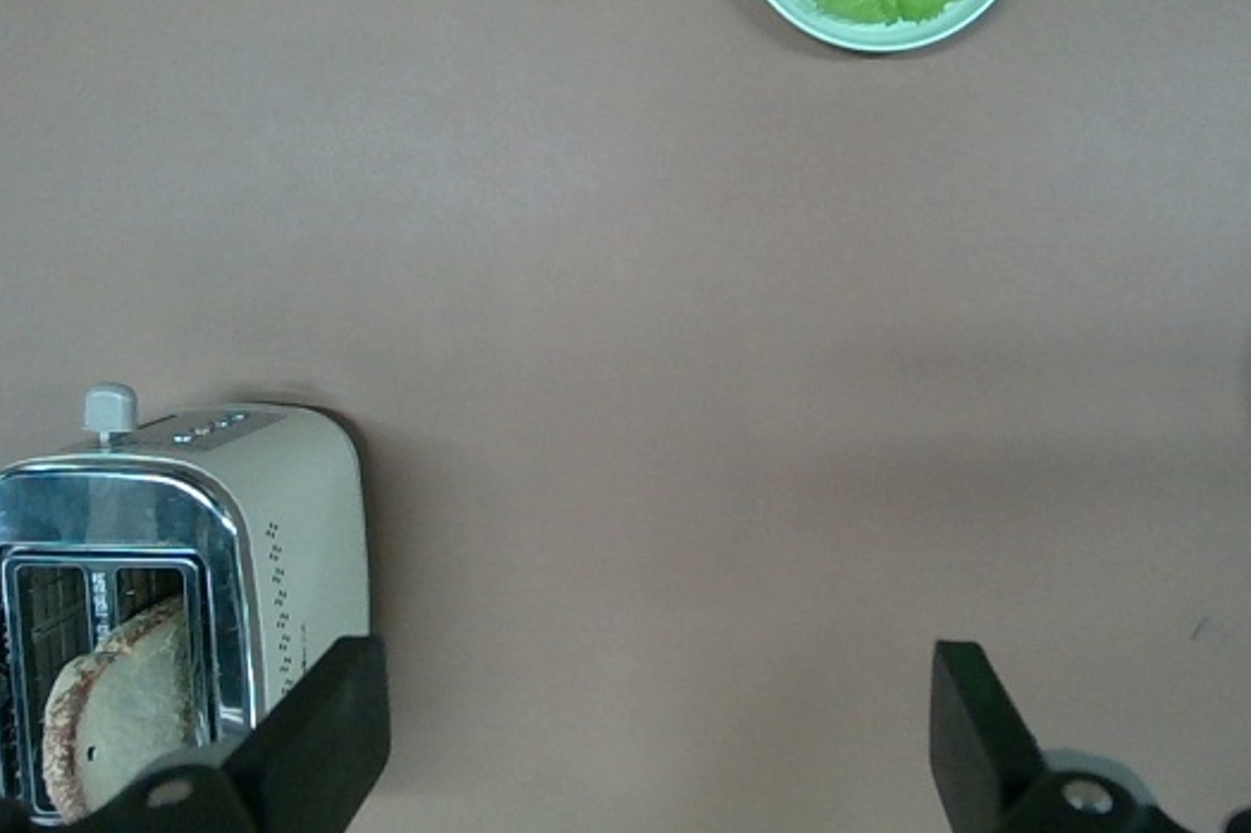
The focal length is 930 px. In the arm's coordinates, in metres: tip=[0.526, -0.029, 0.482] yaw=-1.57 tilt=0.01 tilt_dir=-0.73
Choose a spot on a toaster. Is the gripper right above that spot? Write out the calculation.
Toaster: pixel (218, 514)
Going straight down, the gripper lands at: (699, 379)
Gap right in the picture ≈ -0.249 m
Gap up in the picture ≈ -0.045 m
Picture right, in the arm's axes = (cos(yaw), sin(yaw)) = (cos(-1.57), sin(-1.57)) = (0.001, -1.000)
Picture up, in the arm's axes = (-sin(yaw), cos(yaw)) = (1.000, 0.001)
Move = gap right · picture right + gap up · picture up = -0.249 · (0.001, -1.000) + (-0.045) · (1.000, 0.001) = (-0.045, 0.249) m
Goal = tip + move = (0.526, -0.029) + (-0.045, 0.249) = (0.481, 0.220) m
Distance to move = √((-0.045)² + 0.249²) = 0.253 m
Lined up (within 0.02 m)? 0.253 ≥ 0.02, so no
